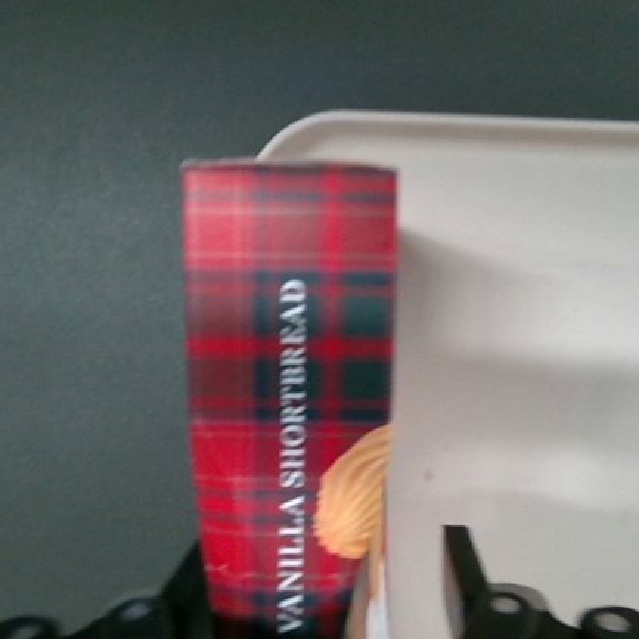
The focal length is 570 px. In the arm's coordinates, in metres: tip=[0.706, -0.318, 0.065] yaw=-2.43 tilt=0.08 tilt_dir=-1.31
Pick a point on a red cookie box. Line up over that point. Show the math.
Red cookie box: pixel (289, 399)
Going straight down, the gripper lands at: (330, 545)
Gap right in the picture ≈ -0.005 m
Gap up in the picture ≈ 0.051 m
Picture right, in the arm's axes = (cos(yaw), sin(yaw)) = (cos(-2.43), sin(-2.43)) = (-0.757, -0.653)
Picture up, in the arm's axes = (-sin(yaw), cos(yaw)) = (0.653, -0.757)
Move = gap right · picture right + gap up · picture up = -0.005 · (-0.757, -0.653) + 0.051 · (0.653, -0.757) = (0.037, -0.035) m
New position = tip + move = (0.706, -0.318) + (0.037, -0.035) = (0.743, -0.353) m
Length of the move = √(0.037² + (-0.035)²) = 0.051 m
Lined up before the move (within 0.02 m)? 0.051 ≥ 0.02, so no
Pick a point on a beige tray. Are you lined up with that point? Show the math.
Beige tray: pixel (605, 371)
Going straight down, the gripper lands at: (330, 545)
Gap right in the picture ≈ 0.104 m
Gap up in the picture ≈ 0.042 m
Picture right, in the arm's axes = (cos(yaw), sin(yaw)) = (cos(-2.43), sin(-2.43)) = (-0.757, -0.653)
Picture up, in the arm's axes = (-sin(yaw), cos(yaw)) = (0.653, -0.757)
Move = gap right · picture right + gap up · picture up = 0.104 · (-0.757, -0.653) + 0.042 · (0.653, -0.757) = (-0.051, -0.100) m
New position = tip + move = (0.706, -0.318) + (-0.051, -0.100) = (0.655, -0.418) m
Length of the move = √((-0.051)² + (-0.100)²) = 0.112 m
Lined up (within 0.02 m)? 0.112 ≥ 0.02, so no
